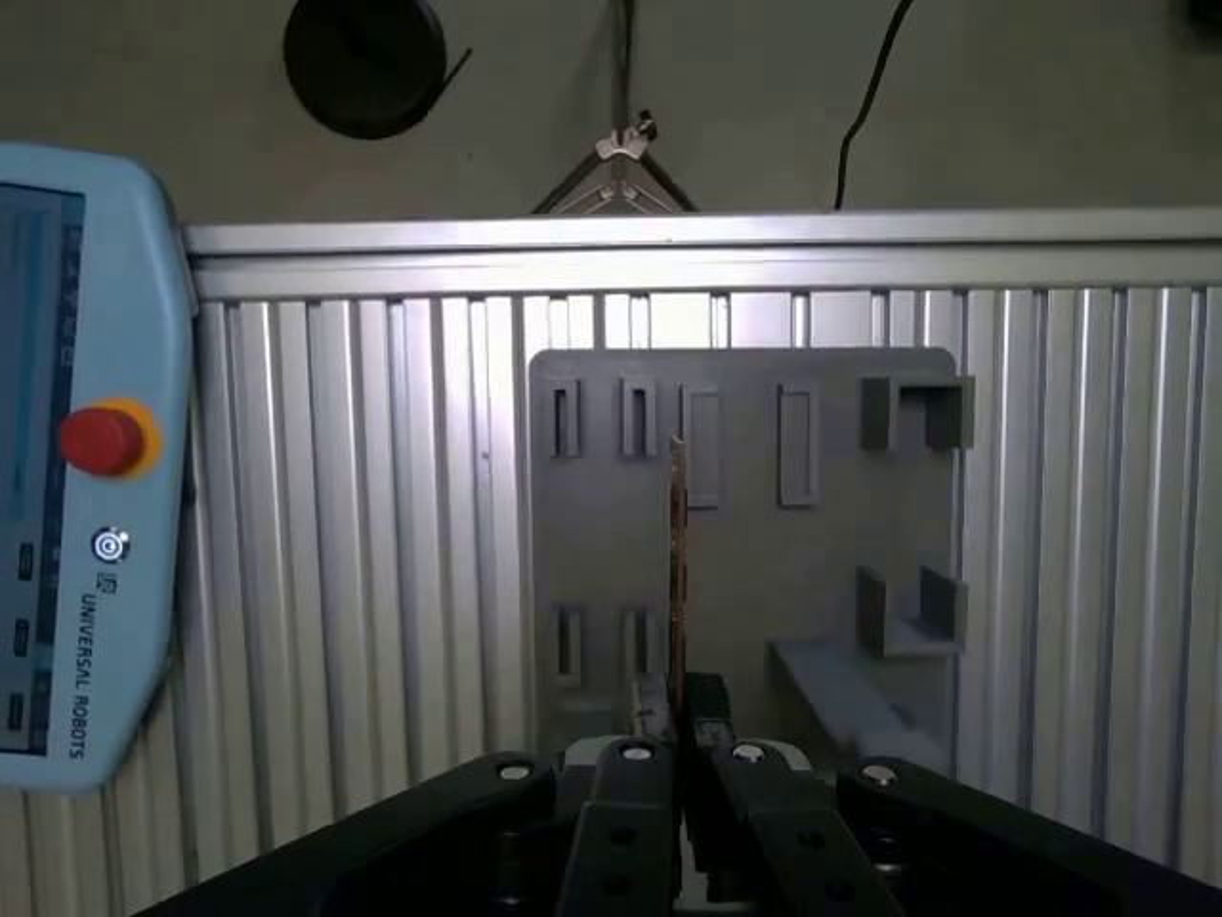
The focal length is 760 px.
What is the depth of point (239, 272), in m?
0.363
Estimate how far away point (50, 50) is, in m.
1.154
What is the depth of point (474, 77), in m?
1.148
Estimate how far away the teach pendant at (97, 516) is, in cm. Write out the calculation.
True span ≈ 28.8 cm
Edges: (97, 155), (97, 786)
Span in pixels = 786 - 155 = 631 px
Distance from the camera = focal length × true span / span in pixels = 760 × 28.8 / 631 = 34.7 cm
